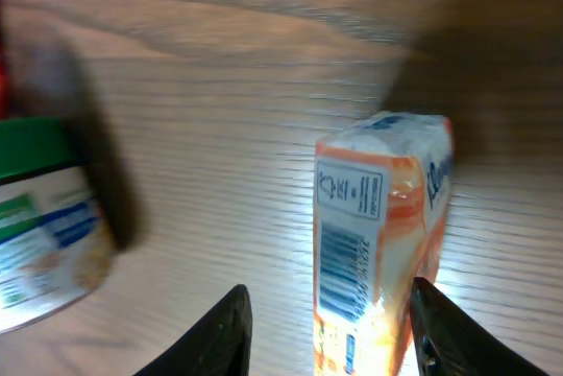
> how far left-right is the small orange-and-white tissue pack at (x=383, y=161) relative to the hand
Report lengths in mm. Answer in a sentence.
The sideways correction needed to align the end effector with the small orange-and-white tissue pack at (x=383, y=161) is 13 millimeters right.
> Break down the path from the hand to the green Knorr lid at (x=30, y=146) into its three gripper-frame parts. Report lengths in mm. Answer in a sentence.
The three-part move needed to put the fingertips on the green Knorr lid at (x=30, y=146) is 128 millimeters left, 26 millimeters up and 67 millimeters forward.
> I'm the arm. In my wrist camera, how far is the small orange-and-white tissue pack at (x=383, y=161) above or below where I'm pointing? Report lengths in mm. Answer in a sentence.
The up/down offset of the small orange-and-white tissue pack at (x=383, y=161) from the tool axis, in the gripper's frame, is 45 millimeters up.
